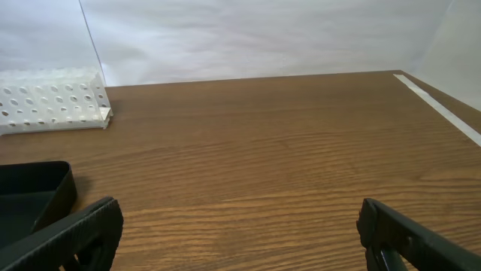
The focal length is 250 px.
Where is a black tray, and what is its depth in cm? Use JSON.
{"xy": [37, 185], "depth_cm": 31.2}
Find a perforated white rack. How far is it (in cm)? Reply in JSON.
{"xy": [52, 98], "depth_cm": 39.8}
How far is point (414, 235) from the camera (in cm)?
6.9
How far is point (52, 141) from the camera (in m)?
0.41
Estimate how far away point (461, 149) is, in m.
0.39
